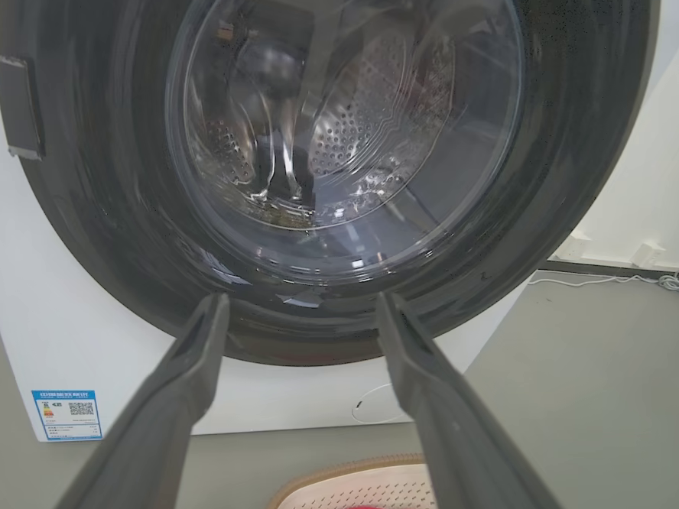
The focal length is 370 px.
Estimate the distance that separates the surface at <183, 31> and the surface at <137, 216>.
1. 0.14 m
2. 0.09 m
1.
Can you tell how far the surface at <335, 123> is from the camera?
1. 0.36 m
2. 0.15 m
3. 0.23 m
1.
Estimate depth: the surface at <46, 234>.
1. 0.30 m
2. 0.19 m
1.
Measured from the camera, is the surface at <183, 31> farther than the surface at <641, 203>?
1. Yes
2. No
2.
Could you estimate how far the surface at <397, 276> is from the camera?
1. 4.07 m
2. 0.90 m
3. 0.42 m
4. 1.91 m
3.
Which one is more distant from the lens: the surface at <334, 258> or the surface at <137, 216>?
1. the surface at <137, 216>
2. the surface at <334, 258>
2.
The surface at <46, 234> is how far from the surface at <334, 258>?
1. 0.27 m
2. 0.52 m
1.
